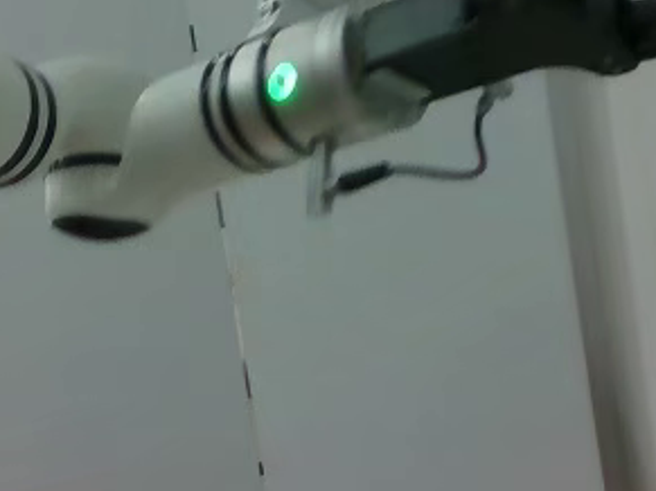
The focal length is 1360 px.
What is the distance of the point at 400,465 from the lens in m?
1.656

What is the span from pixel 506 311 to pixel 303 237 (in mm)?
253

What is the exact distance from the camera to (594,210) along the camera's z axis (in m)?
1.551

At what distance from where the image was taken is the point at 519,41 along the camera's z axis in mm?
574

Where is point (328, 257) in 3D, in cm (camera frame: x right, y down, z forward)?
(0.0, 1.5, 162.4)

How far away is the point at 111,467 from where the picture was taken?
1.667 meters

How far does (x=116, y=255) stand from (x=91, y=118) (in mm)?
1005

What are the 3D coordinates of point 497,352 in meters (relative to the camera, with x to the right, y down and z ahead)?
(0.198, 0.126, 1.612)

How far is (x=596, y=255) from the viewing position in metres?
1.567

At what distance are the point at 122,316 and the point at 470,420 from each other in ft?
1.425

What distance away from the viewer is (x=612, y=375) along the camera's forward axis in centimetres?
158.4

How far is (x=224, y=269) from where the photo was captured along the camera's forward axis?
1.645 metres

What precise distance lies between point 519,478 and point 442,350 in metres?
0.179

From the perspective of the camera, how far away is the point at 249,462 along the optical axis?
167.6 centimetres

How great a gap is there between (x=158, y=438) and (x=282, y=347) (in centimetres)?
19.0

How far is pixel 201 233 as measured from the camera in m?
1.641

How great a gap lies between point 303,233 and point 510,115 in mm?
279

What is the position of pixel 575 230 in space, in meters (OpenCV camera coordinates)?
(0.285, -0.017, 1.586)
